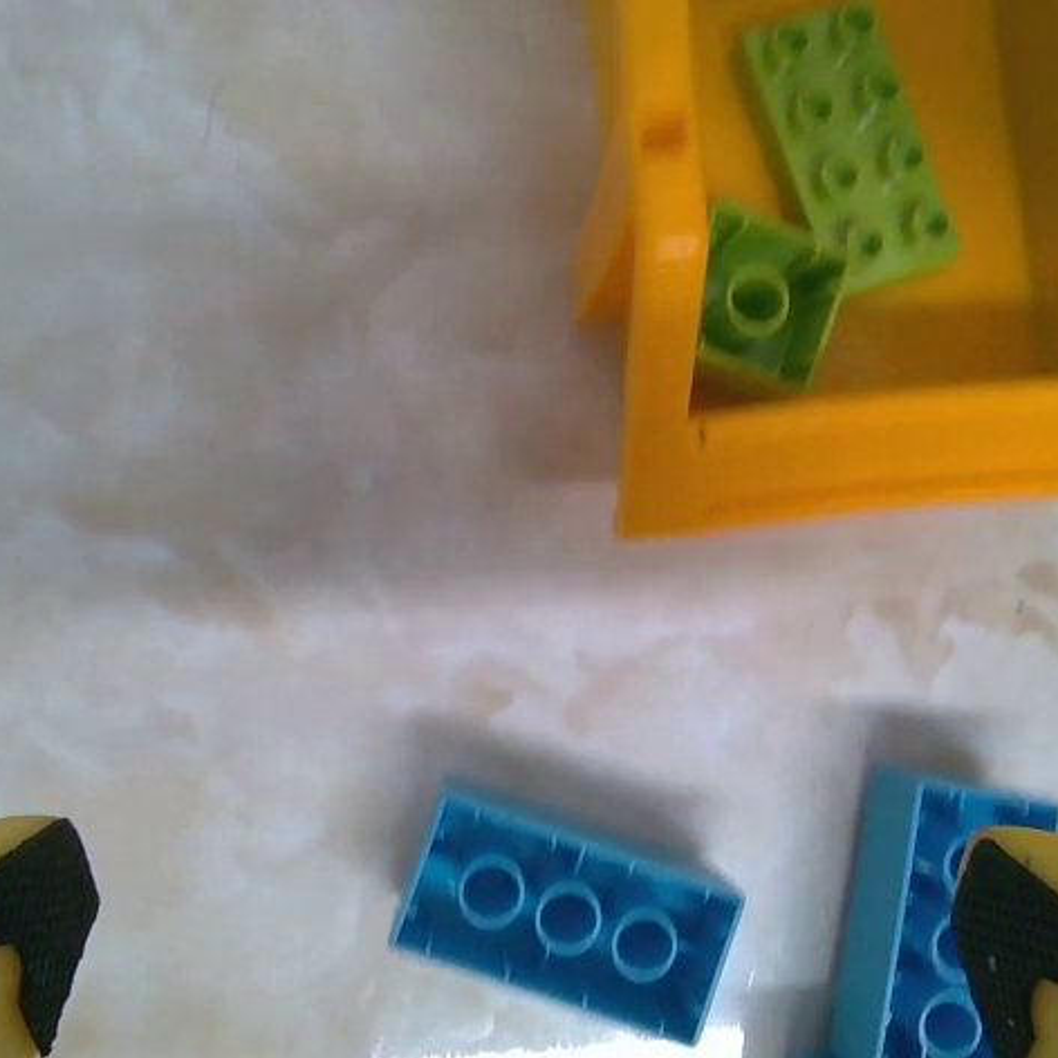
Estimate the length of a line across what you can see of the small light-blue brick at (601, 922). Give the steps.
Physical size ≈ 6.3 cm
Opposite edges: (420, 861), (722, 963)
Size in the image = √((722 - 420)² + (963 - 861)²) = 319 px
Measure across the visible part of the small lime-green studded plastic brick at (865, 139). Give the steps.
Physical size ≈ 3.1 cm
Opposite edges: (784, 169), (915, 122)
Size in the image = √((915 - 784)² + (169 - 122)²) = 139 px
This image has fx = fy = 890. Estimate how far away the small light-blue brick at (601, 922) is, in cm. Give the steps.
Depth = focal length × physical size / size in the image = 890 × 6.3 / 319 = 17.6 cm
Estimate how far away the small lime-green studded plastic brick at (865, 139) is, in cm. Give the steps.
Depth = focal length × physical size / size in the image = 890 × 3.1 / 139 = 19.8 cm
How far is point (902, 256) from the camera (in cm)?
19.3
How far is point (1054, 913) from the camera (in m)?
0.08
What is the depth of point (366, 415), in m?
0.20
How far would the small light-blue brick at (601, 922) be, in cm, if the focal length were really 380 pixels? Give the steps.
Depth = focal length × physical size / size in the image = 380 × 6.3 / 319 = 7.5 cm
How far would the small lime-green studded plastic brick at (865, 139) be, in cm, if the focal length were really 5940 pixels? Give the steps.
Depth = focal length × physical size / size in the image = 5940 × 3.1 / 139 = 132.5 cm
